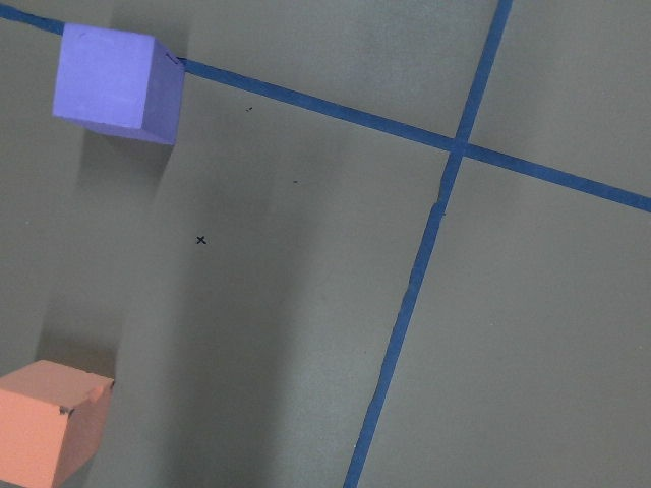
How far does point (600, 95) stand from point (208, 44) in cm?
29.6

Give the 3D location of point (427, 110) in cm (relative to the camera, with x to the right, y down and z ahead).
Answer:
(7.6, -9.9, 35.2)

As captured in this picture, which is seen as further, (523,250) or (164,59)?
(523,250)

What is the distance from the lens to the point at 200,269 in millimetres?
361

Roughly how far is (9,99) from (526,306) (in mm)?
426

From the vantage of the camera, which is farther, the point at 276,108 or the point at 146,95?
the point at 276,108

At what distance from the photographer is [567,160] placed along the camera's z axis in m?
0.35

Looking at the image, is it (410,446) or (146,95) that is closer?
(146,95)

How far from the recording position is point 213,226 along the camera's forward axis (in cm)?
36.0

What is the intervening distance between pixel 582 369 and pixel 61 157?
43.0cm

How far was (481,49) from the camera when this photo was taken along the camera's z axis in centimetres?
35.0

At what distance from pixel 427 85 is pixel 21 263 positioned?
1.115ft

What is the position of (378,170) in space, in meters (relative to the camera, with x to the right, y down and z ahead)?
(0.039, -0.055, 0.355)

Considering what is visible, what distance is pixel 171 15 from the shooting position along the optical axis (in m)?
0.35

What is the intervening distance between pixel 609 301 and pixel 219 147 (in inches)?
12.50

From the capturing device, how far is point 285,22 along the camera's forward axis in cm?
35.3

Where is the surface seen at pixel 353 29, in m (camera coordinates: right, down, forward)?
(0.020, -0.159, 0.352)

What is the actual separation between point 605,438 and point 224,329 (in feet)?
1.00

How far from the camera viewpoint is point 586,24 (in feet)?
1.14

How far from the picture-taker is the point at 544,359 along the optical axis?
357 millimetres

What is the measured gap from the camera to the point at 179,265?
1.186 feet
